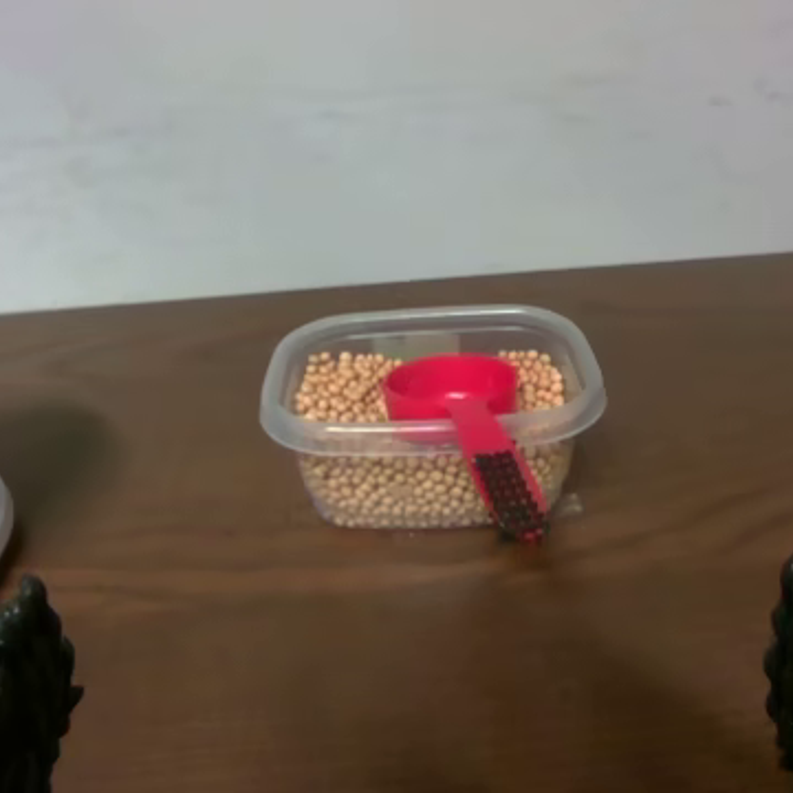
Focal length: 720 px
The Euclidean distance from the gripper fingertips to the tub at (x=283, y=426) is 0.227 m.
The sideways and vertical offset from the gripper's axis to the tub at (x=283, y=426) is 0.054 m left and 0.073 m down.
